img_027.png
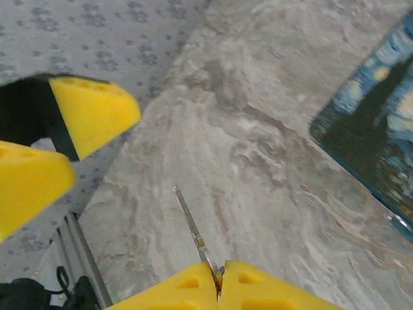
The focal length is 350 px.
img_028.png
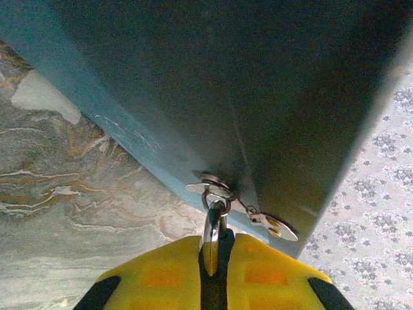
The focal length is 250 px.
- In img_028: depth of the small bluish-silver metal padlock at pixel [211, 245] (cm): 7.3
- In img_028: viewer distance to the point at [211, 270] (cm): 7.1
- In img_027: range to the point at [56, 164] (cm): 15.4
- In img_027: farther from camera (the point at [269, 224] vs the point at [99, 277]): point at [99, 277]
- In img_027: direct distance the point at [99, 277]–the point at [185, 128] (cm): 27.1
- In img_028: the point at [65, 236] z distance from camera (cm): 10.6
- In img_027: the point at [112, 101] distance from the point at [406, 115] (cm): 19.0
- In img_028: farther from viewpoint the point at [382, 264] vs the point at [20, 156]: point at [382, 264]
